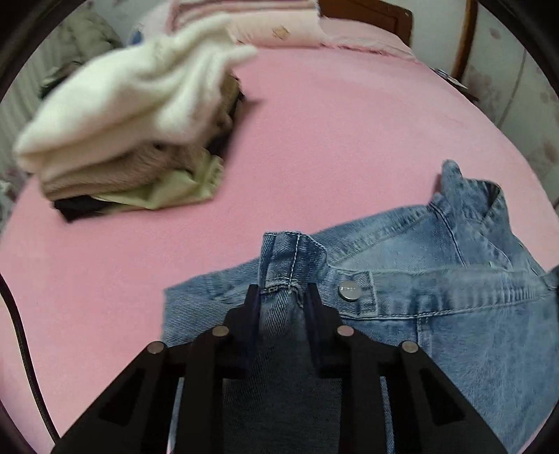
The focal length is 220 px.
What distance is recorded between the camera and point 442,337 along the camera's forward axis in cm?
10.9

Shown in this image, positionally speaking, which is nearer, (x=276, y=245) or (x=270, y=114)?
(x=276, y=245)

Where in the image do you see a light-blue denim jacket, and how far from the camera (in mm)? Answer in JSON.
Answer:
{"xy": [437, 314], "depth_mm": 118}

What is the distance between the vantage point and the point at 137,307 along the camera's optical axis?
0.139 m

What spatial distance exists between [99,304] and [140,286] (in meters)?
0.053

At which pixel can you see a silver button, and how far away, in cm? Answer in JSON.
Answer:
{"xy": [350, 290], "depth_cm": 13.2}

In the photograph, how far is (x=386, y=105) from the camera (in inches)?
12.49

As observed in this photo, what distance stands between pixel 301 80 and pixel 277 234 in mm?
414

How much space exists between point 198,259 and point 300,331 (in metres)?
0.096

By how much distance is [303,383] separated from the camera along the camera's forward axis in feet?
0.332

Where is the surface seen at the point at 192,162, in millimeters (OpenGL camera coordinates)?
(-76, 65, -172)

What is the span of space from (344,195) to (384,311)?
0.368ft

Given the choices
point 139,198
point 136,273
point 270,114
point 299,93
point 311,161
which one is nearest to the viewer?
point 136,273

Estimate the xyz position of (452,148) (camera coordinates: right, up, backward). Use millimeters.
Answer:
(299, 151, -254)

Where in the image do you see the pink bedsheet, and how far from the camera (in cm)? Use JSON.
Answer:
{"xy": [332, 140], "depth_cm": 24.1}

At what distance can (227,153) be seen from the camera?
0.230 metres

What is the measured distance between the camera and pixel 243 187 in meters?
0.201

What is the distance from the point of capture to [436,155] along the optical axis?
0.237 m

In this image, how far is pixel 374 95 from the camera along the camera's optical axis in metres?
0.342

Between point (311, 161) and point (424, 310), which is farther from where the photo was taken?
point (311, 161)
